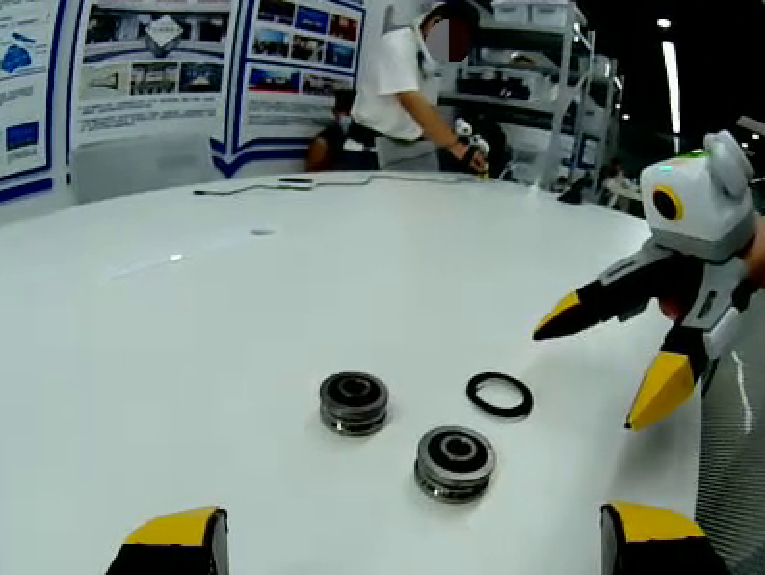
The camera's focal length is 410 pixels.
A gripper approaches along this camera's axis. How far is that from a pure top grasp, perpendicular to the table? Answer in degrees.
68
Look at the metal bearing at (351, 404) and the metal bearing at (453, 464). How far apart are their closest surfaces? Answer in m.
0.033
